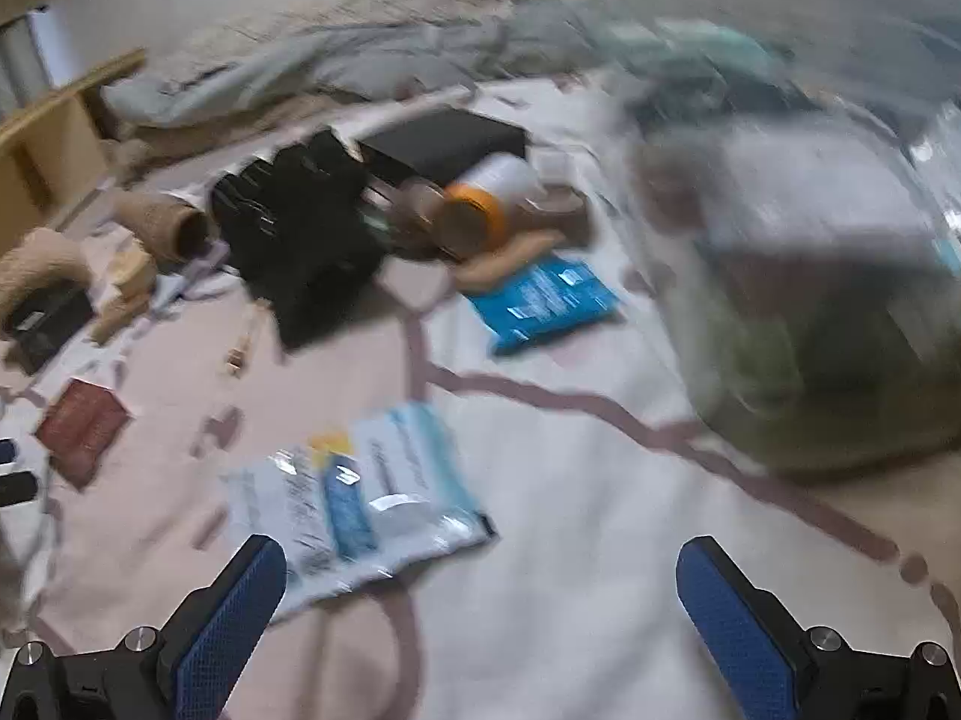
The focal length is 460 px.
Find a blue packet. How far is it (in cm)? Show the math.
Location: (540, 301)
Edges: (483, 322), (598, 279)
Apparent size = √((598 - 483)² + (322 - 279)²) = 123 px
True size ≈ 5.9 cm
Depth = focal length × true size / apparent size = 460 × 5.9 / 123 = 22.1 cm
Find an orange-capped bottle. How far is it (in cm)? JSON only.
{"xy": [488, 200], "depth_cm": 23.2}
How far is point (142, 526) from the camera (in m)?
0.171
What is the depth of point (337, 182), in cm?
24.5
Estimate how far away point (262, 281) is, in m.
0.249
